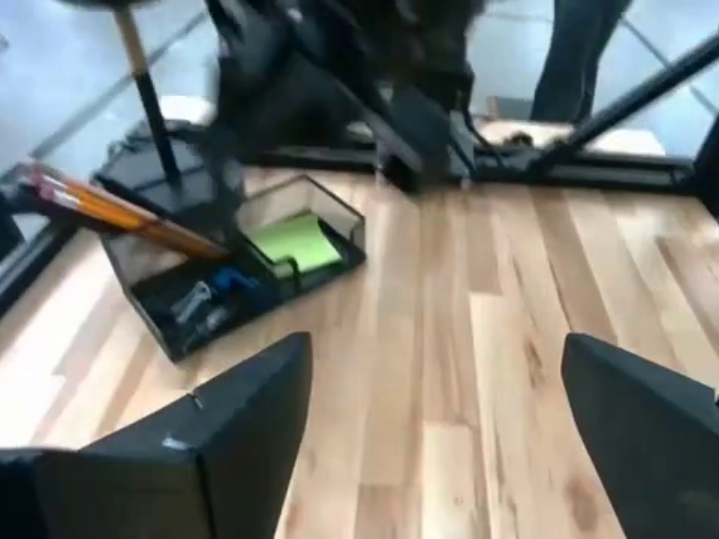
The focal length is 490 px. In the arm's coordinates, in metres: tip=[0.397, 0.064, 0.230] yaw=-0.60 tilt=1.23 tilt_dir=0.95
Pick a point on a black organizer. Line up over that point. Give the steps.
Black organizer: at (244, 261)
Where the gripper would land: below the picture
Offset right in the picture: about -0.148 m
Offset up in the picture: about 0.276 m
Picture right, in the arm's axes = (cos(yaw), sin(yaw)) = (cos(-0.60), sin(-0.60)) = (0.825, -0.565)
Picture up, in the arm's axes = (-sin(yaw), cos(yaw)) = (0.565, 0.825)
Move = offset right * picture right + offset up * picture up = -0.148 * (0.825, -0.565) + 0.276 * (0.565, 0.825) = (0.034, 0.311) m
Target = tip + move = (0.397, 0.064) + (0.034, 0.311) = (0.431, 0.375) m
Length of the move = sqrt(0.034^2 + 0.311^2) = 0.313 m
Lined up to begin with (within 0.02 m)? 0.313 >= 0.02, so no
